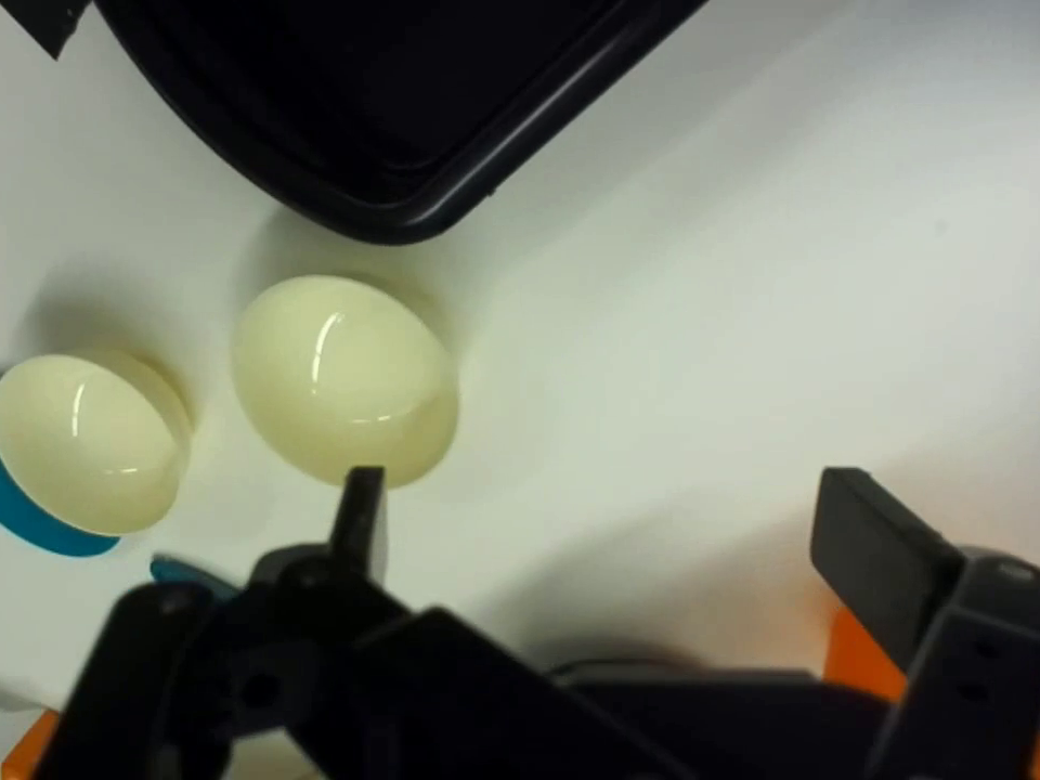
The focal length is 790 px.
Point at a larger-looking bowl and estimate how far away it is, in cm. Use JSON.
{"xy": [342, 378], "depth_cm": 30.4}
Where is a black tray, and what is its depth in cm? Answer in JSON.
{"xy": [395, 205], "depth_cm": 23.5}
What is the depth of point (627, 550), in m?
0.309
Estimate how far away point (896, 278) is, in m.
0.231
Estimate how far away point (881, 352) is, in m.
0.243
